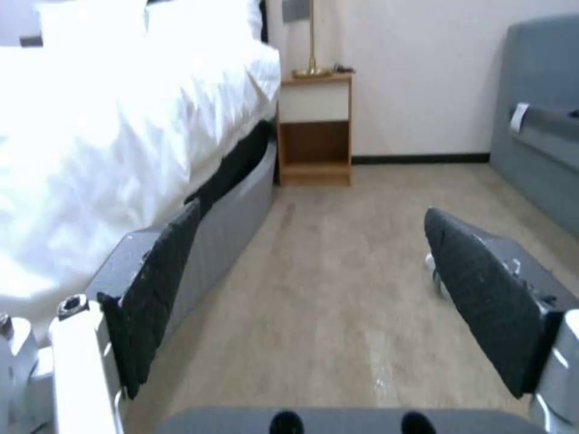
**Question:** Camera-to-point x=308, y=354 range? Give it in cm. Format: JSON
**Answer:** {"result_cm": 73.7}

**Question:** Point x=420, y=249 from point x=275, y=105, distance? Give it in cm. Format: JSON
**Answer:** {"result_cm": 89.4}

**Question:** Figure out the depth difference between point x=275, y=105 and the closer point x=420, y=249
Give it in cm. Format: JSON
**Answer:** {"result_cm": 46.1}

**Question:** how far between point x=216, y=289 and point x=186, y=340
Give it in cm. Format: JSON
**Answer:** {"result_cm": 18.8}

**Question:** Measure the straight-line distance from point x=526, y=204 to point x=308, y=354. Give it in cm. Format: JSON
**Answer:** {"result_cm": 120.3}

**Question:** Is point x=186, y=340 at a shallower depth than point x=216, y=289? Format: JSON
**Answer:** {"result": true}

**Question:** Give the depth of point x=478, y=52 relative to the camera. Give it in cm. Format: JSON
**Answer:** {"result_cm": 160.9}

